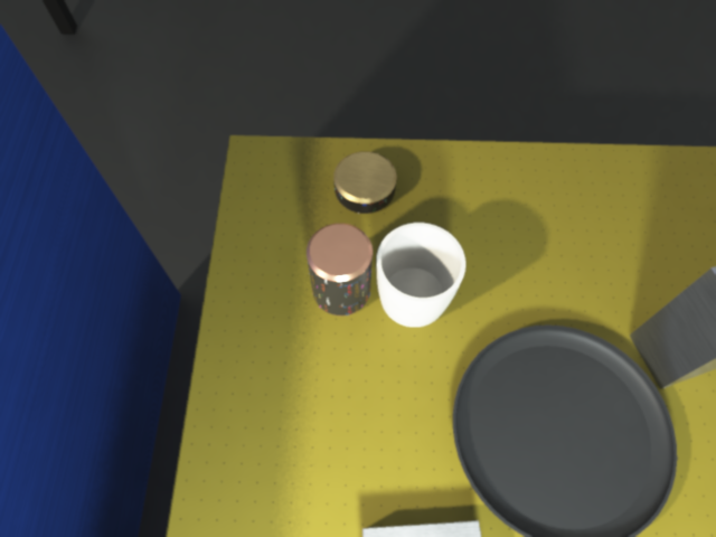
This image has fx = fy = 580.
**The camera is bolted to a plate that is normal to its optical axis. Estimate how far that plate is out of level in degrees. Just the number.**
26

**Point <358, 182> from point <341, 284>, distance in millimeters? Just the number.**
190

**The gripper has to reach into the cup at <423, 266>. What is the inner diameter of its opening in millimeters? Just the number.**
91

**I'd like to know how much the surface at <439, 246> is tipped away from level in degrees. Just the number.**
87

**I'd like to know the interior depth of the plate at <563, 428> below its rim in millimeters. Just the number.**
14

